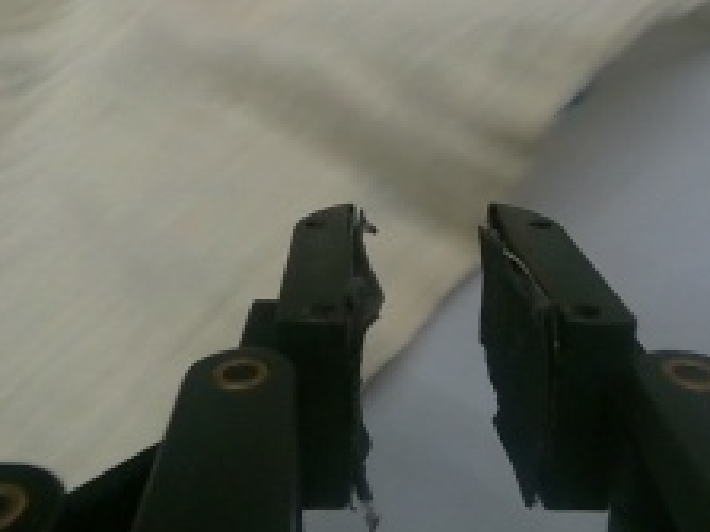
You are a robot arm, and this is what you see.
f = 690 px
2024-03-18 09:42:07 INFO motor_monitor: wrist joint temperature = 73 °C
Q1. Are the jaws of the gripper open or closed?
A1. Open

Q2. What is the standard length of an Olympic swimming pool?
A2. 50 metres

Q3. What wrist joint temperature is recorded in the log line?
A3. The recorded wrist joint temperature is 73 °C.

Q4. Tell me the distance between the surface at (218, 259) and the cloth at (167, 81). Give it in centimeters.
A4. approx 6.1 cm

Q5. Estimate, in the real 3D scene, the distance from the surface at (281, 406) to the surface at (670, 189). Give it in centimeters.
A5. About 13.2 cm apart.

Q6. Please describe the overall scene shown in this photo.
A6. A black gripper with two worn-edged jaws extends into view from the bottom of the picture. Beyond it, a cream-coloured cloth lies over a plain, pale greyish surface, covering much of the left and upper parts of the view.

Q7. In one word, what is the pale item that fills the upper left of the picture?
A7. Cloth

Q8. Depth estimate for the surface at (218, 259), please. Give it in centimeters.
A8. I'd say 17.1 cm.

